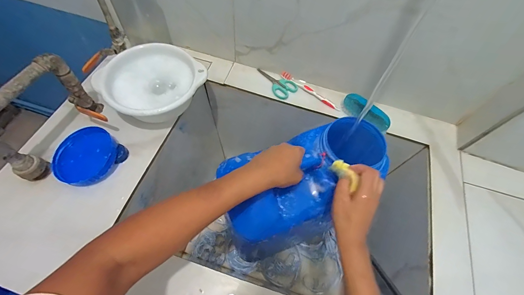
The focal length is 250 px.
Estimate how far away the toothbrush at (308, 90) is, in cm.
64.9
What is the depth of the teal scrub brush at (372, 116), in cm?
60.8
